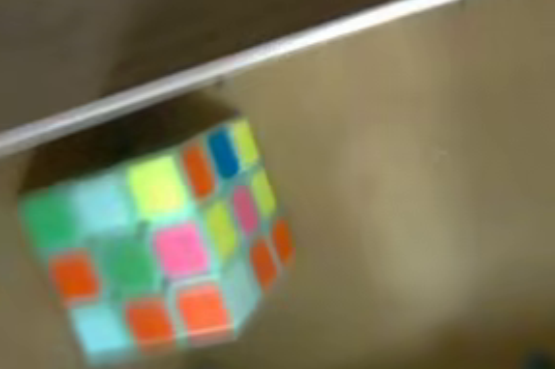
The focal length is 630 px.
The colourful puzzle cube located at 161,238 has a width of 76 mm.
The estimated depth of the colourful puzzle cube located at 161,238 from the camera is 181 mm.
